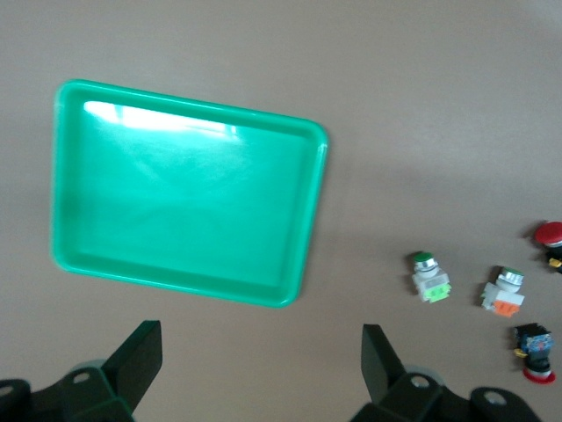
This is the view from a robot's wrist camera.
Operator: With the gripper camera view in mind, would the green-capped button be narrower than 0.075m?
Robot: yes
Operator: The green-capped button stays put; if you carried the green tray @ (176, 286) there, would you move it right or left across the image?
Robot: right
